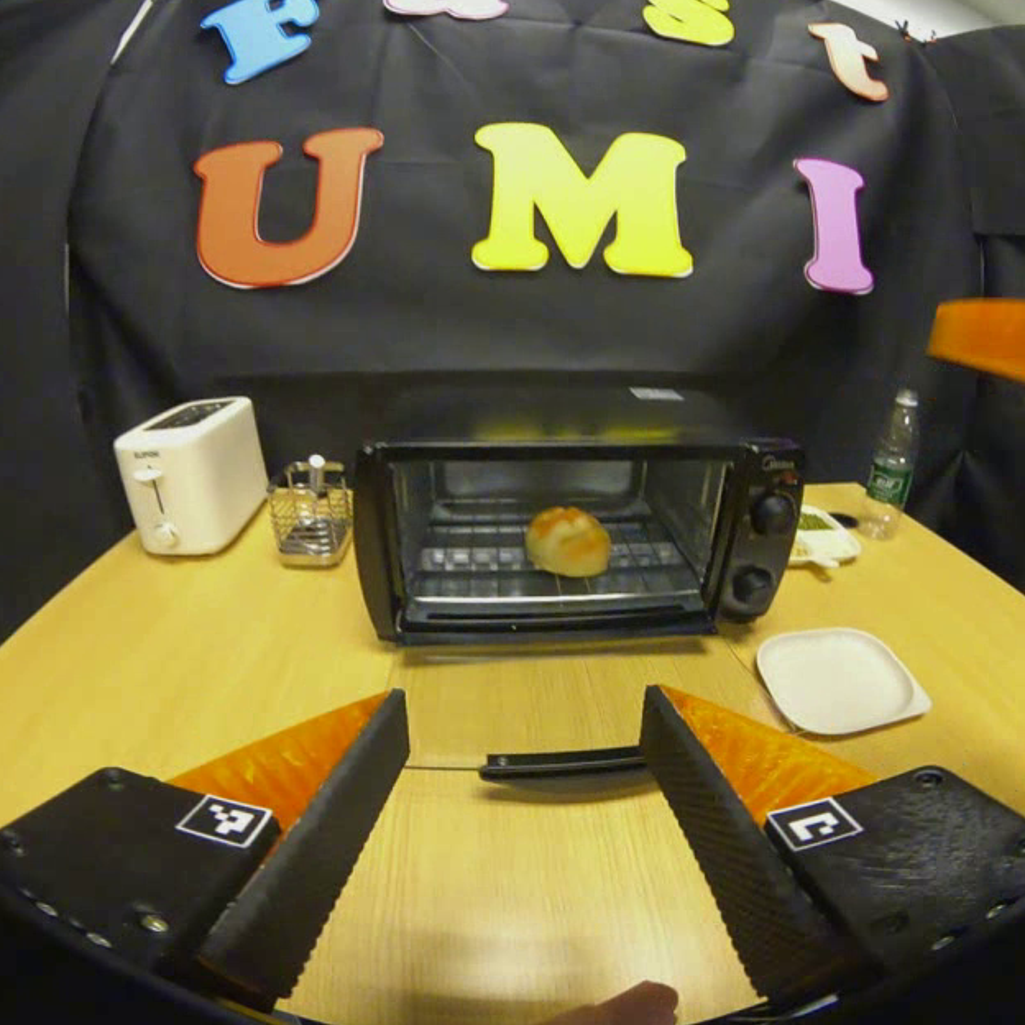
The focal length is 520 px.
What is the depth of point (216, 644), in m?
0.36
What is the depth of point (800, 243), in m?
0.68
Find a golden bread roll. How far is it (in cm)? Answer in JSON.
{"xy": [567, 539], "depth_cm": 40.1}
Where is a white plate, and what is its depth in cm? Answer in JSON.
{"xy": [838, 679], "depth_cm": 33.1}
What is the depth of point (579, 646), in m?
0.40
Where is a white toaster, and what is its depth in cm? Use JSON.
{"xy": [188, 452], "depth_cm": 44.5}
